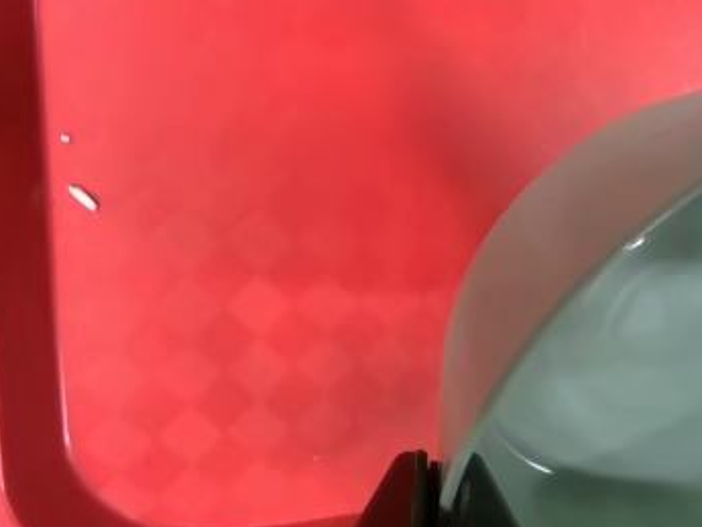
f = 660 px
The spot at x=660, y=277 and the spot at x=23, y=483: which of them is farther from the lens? The spot at x=23, y=483.
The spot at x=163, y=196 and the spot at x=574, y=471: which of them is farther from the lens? The spot at x=163, y=196.
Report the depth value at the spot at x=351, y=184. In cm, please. 17.2 centimetres.
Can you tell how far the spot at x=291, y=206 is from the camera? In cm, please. 17.1 centimetres.
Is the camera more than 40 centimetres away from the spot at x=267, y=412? No.
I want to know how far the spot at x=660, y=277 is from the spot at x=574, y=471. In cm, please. 4.7 centimetres.
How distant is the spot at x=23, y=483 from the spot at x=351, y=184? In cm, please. 10.4 centimetres.
